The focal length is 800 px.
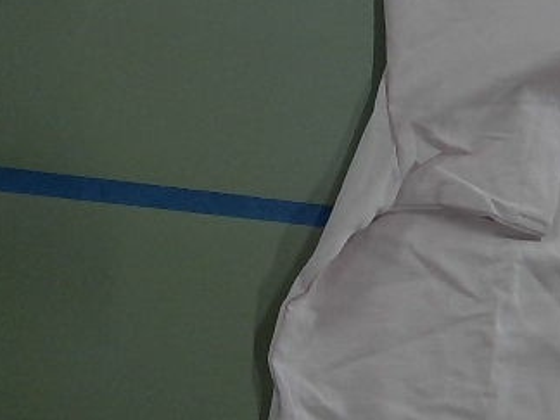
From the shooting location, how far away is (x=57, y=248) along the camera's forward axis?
0.326 m

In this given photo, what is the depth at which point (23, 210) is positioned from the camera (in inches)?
12.89

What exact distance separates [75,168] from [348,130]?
118 millimetres

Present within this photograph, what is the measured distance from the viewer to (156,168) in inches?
13.41

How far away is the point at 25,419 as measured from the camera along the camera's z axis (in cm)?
30.9

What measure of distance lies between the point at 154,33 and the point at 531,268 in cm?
19.7

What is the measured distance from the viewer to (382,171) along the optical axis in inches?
13.86

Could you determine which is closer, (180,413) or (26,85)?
(180,413)

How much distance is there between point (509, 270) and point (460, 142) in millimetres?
63

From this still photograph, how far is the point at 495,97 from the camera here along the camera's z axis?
37.7 cm

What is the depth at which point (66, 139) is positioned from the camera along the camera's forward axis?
0.337m

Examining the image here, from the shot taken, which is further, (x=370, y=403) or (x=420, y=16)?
(x=420, y=16)

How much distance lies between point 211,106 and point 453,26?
12.5 cm

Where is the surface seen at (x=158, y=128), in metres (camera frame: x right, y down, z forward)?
(-0.051, -0.034, 0.345)

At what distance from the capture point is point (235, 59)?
14.11 inches

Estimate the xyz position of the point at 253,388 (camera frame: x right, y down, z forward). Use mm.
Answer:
(-11, 72, 326)

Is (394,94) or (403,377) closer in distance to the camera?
(403,377)

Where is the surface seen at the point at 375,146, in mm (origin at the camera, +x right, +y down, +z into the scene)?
(43, -29, 356)

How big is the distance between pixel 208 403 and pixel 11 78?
0.155 m

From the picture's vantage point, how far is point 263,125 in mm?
353

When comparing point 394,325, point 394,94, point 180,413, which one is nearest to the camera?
point 180,413

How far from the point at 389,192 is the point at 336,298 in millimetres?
53

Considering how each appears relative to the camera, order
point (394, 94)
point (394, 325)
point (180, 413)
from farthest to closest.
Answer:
point (394, 94) > point (394, 325) > point (180, 413)
